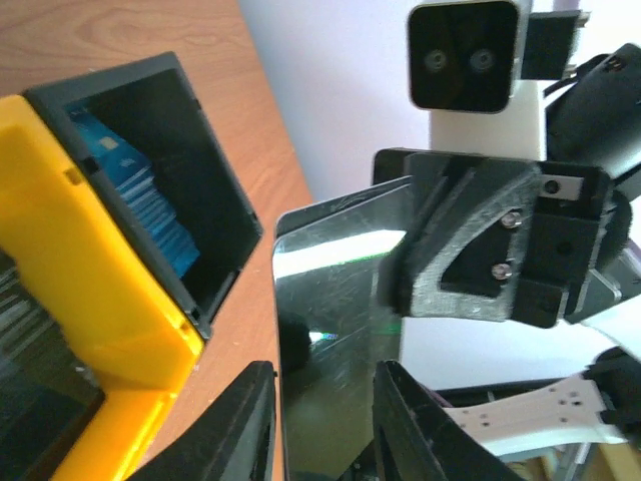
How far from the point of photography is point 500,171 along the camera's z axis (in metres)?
0.14

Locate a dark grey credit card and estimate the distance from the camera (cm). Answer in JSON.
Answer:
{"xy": [324, 301], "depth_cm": 9.0}

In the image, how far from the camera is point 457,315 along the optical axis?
138 millimetres

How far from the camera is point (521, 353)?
81.1 centimetres

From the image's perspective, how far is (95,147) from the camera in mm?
245

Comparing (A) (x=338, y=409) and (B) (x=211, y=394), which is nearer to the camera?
(A) (x=338, y=409)

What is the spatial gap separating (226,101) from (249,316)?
0.26 metres

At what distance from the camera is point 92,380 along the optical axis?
0.21 meters

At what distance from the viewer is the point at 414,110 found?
2.102ft

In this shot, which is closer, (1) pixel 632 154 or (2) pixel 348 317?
(2) pixel 348 317

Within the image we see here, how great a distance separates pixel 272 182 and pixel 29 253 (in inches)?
15.24

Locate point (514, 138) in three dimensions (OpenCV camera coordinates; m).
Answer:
(0.085, -0.045, 0.168)

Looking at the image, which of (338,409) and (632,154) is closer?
(338,409)

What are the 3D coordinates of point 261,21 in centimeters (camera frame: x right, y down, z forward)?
(-8.9, -35.3, 62.4)

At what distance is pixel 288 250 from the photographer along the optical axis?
0.08m

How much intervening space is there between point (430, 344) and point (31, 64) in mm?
813

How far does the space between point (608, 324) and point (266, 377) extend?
292mm

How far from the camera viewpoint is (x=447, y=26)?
147 mm
